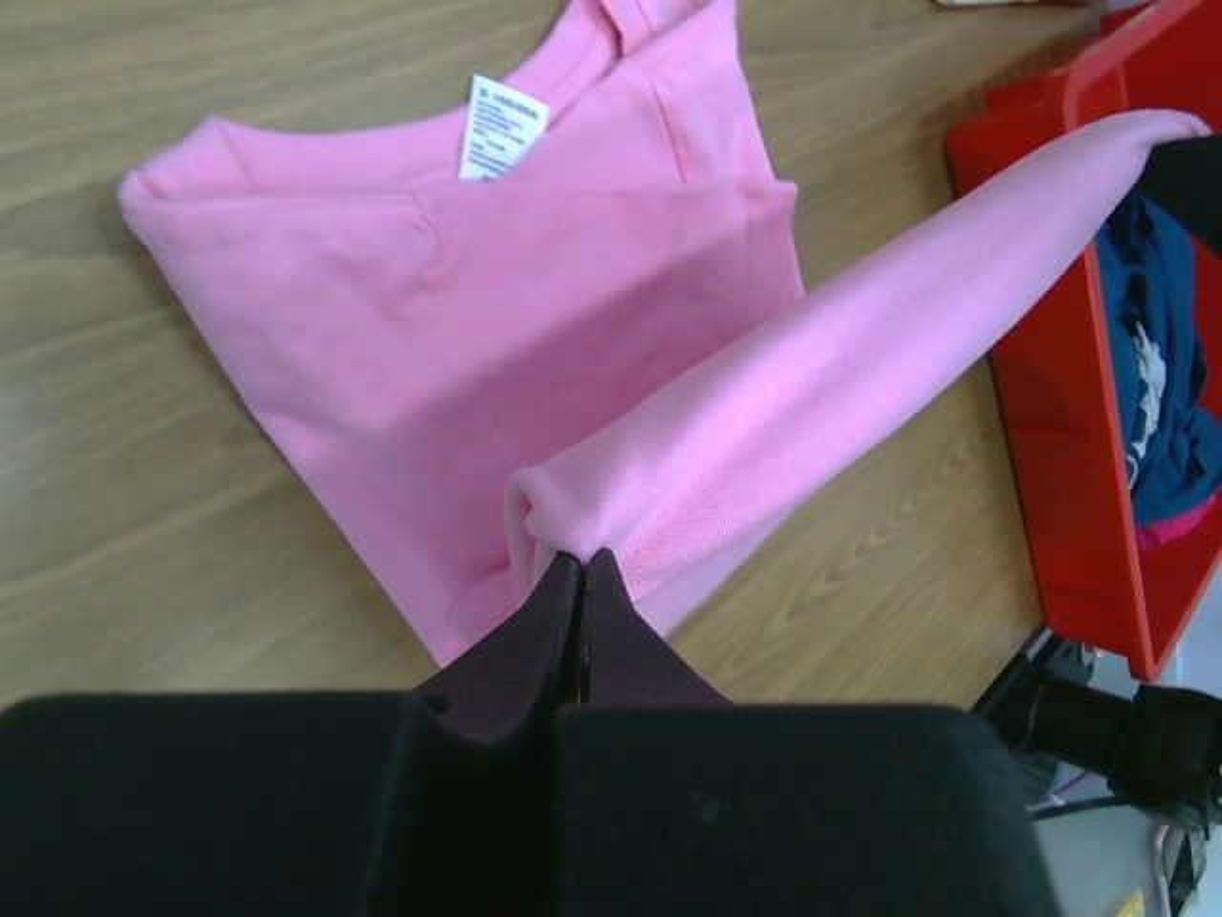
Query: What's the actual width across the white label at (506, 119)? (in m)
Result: 0.028 metres
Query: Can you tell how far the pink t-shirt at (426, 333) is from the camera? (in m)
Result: 0.270 metres
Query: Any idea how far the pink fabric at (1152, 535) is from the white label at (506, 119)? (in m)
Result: 0.642 metres
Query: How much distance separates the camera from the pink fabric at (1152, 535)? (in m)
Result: 0.634 metres
